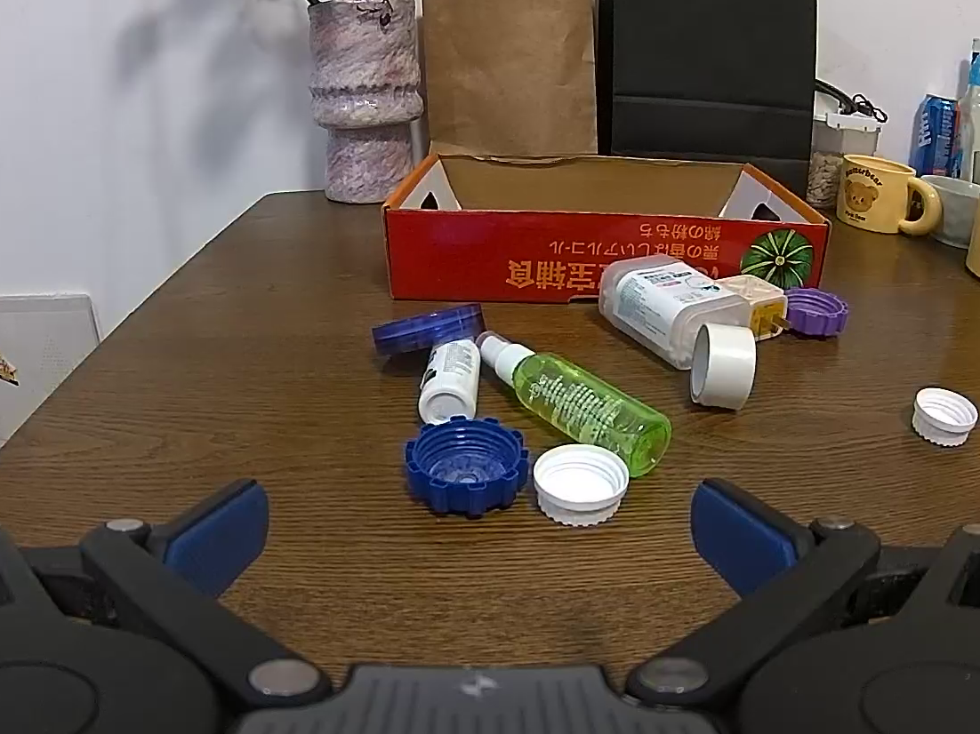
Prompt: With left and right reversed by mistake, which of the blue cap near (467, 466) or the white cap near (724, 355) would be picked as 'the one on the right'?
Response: The blue cap.

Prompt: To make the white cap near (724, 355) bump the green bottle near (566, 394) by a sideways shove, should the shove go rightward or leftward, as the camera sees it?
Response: Leftward.

